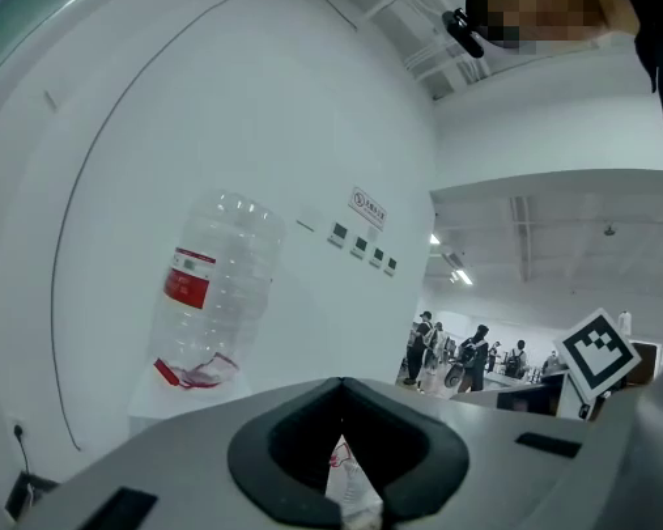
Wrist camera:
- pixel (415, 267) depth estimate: 47.4 inches
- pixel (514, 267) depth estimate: 162.7 inches
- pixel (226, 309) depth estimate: 14.3 inches
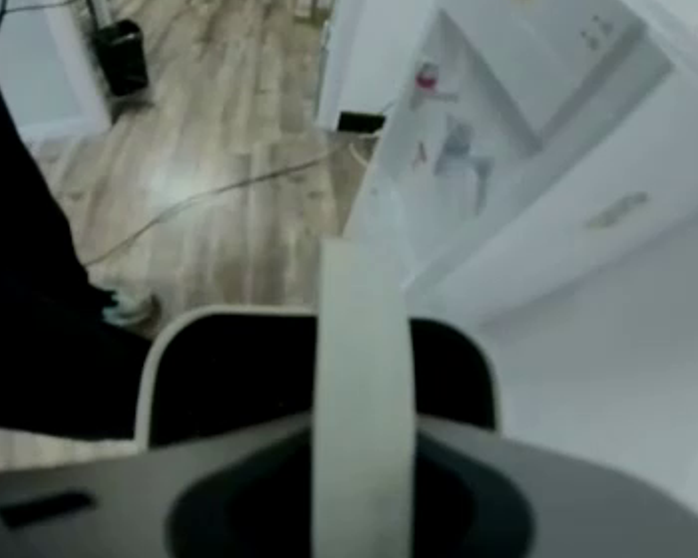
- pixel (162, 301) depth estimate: 29.0 inches
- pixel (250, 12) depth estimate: 57.4 inches
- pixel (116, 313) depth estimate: 25.3 inches
